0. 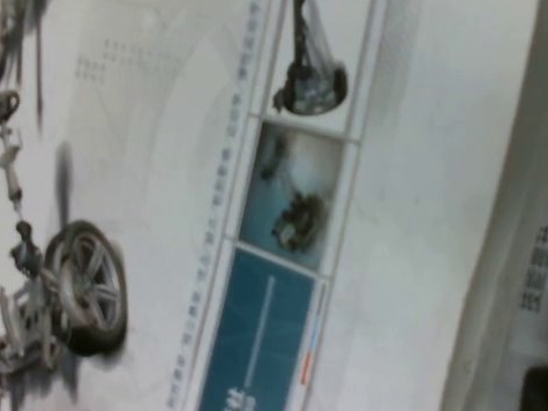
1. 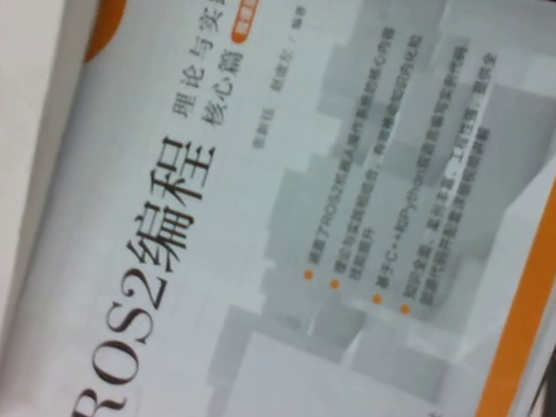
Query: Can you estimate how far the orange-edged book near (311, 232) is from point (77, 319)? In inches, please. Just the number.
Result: 3.4
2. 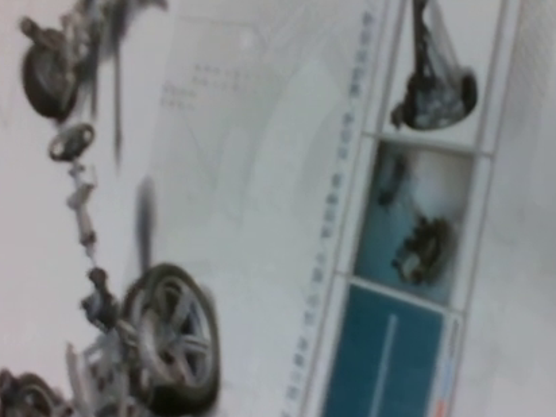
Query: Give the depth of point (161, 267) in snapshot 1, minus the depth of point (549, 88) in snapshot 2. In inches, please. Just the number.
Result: 4.8
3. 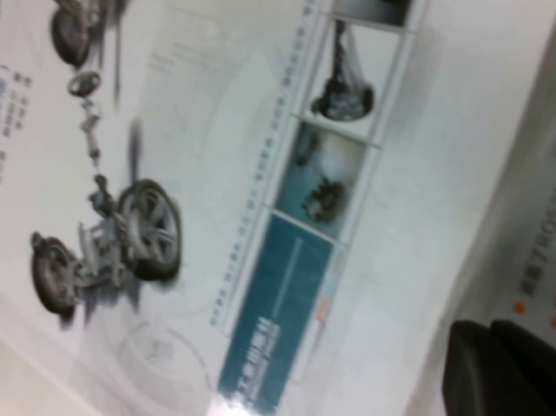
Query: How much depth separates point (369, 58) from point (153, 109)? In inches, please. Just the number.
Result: 1.7
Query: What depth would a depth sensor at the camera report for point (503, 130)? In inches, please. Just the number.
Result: 5.2
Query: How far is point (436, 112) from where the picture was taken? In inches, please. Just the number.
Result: 5.5
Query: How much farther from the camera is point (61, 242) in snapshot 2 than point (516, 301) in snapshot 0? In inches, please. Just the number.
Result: 2.9
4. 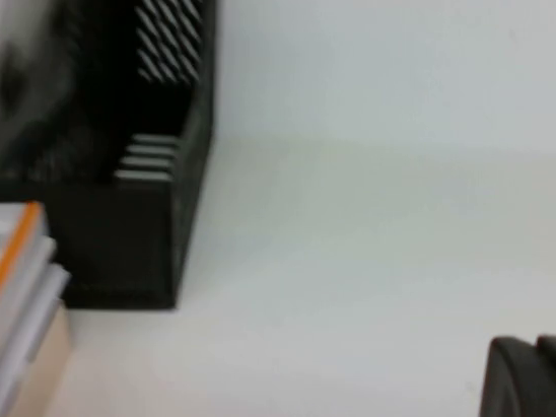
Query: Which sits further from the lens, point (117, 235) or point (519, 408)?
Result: point (117, 235)
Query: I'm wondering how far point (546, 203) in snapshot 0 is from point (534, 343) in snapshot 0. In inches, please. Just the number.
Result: 1.0
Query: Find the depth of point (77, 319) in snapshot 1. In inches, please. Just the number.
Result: 10.1
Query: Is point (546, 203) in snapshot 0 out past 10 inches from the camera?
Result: No
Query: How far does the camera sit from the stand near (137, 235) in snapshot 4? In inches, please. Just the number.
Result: 14.0
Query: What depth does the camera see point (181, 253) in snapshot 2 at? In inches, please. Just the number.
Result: 6.9
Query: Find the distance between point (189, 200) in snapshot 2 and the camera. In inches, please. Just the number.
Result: 6.9
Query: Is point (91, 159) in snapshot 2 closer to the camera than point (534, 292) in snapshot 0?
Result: No
